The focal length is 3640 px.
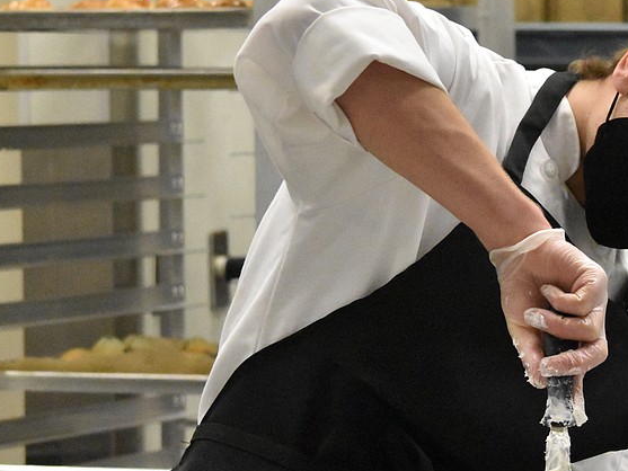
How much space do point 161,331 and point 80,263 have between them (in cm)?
24

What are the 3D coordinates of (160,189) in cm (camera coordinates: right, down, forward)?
(-31, -9, 747)

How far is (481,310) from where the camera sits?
3762mm

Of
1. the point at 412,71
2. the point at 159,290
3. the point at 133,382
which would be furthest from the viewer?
the point at 159,290

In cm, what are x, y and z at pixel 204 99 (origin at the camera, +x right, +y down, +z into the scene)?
(-24, -29, 791)

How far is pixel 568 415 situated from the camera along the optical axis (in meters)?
3.37

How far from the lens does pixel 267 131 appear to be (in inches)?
146

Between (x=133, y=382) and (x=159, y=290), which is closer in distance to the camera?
(x=133, y=382)

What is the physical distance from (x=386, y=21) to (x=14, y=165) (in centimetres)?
428

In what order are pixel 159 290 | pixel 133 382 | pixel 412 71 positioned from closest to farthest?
1. pixel 412 71
2. pixel 133 382
3. pixel 159 290

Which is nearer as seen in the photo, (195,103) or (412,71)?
(412,71)

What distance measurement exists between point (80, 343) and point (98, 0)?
3.26 feet

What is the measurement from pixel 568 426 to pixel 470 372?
0.17 m

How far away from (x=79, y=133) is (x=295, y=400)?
11.0 ft

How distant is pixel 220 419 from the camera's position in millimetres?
3838

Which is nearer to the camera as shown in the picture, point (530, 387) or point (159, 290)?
point (530, 387)

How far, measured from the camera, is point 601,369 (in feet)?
12.4

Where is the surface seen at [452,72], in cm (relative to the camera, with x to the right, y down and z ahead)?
(15, -18, 393)

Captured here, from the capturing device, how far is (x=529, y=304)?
11.3ft

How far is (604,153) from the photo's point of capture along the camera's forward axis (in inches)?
154

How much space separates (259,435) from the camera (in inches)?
149

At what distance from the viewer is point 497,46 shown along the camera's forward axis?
21.4 ft

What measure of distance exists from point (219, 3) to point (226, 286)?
72.0 inches
